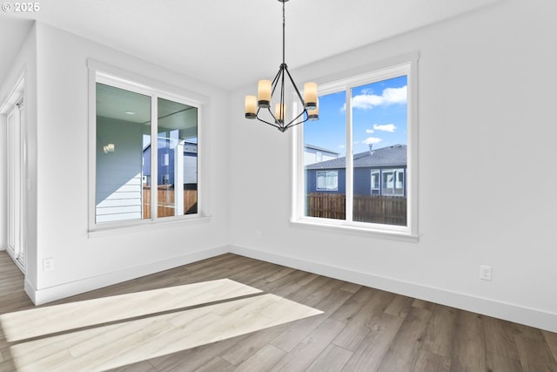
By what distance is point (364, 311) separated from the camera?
254cm

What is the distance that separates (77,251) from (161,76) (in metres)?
2.43

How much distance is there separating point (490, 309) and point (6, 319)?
4310 millimetres

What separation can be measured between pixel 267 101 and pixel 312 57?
158 centimetres

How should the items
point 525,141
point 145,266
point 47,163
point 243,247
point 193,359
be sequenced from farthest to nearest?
1. point 243,247
2. point 145,266
3. point 47,163
4. point 525,141
5. point 193,359

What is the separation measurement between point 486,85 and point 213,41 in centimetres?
282

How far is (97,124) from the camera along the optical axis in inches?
125

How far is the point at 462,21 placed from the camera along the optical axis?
2555 millimetres

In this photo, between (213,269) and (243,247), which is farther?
(243,247)

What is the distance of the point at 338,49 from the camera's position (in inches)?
126

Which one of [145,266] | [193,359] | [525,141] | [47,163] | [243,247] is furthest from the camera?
[243,247]

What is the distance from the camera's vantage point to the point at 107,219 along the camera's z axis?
3283mm

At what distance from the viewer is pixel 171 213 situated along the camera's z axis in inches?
158

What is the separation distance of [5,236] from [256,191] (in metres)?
4.38

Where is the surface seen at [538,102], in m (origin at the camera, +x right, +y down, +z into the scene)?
(2.17, -0.70, 2.23)

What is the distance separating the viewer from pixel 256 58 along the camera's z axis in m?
3.45

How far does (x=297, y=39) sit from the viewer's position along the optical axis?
2.98 meters

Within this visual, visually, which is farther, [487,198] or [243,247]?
[243,247]

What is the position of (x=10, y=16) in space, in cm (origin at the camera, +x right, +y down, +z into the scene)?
(-253, -160, 252)

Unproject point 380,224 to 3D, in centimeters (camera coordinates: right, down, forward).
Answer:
(123, 46, 321)

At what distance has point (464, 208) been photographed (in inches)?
101

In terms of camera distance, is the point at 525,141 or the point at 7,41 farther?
the point at 7,41

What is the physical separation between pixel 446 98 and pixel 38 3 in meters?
3.90
